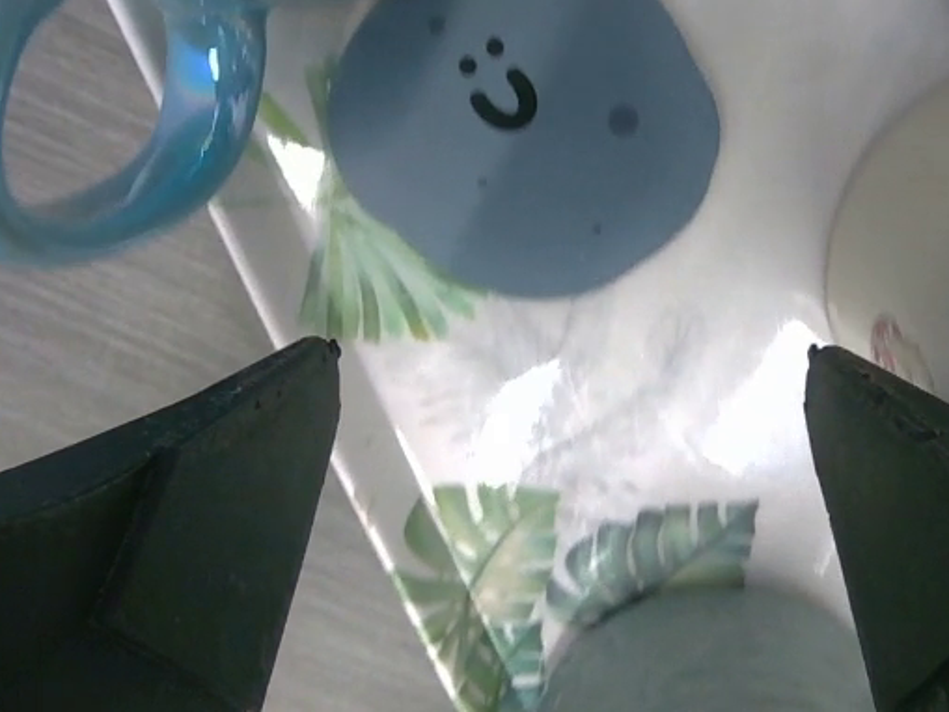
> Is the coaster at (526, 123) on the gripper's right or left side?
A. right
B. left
B
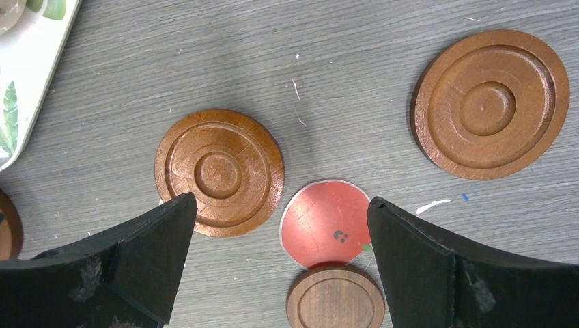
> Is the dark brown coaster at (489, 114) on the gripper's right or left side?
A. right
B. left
A
